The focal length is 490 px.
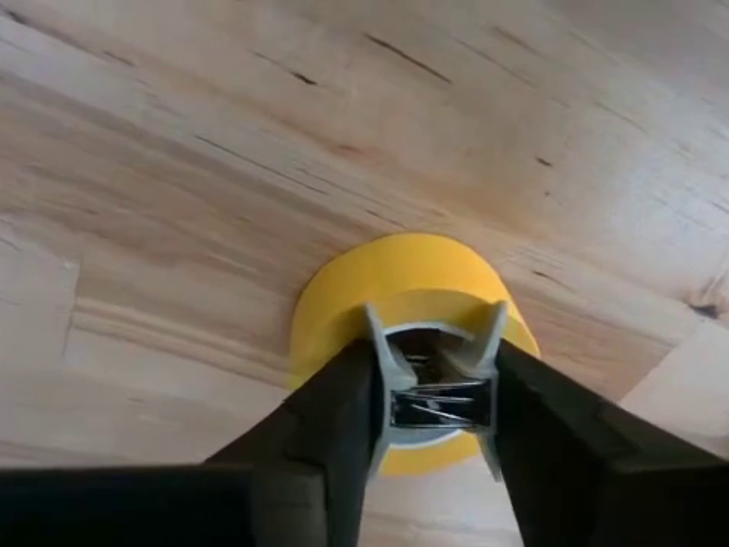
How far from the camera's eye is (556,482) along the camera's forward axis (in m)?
0.07

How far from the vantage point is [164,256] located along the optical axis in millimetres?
120

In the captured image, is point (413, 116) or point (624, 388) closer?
point (413, 116)

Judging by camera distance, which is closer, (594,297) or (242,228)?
(242,228)

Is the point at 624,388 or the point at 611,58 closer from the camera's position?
the point at 611,58

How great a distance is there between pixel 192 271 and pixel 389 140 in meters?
0.06

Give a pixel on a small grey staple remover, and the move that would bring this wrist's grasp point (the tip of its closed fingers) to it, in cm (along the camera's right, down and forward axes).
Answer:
(433, 386), offset (-0.3, 0.4, -1.2)

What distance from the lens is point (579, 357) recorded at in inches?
6.01

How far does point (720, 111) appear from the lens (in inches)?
4.27

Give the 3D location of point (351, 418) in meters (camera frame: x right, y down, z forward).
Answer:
(-0.002, 0.022, 0.073)

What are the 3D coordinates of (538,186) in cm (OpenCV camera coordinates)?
(4.2, -2.1, 11.6)

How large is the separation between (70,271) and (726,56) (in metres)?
0.16

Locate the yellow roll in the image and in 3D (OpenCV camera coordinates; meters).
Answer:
(348, 310), at (-0.003, 0.008, 0.107)

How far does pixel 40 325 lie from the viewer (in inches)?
5.10

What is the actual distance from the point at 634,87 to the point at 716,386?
4.80 inches

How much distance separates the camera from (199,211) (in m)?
0.11

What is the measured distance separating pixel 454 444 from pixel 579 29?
100 millimetres

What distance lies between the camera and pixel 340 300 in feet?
0.36

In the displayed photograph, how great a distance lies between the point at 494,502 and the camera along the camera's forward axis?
0.650 feet
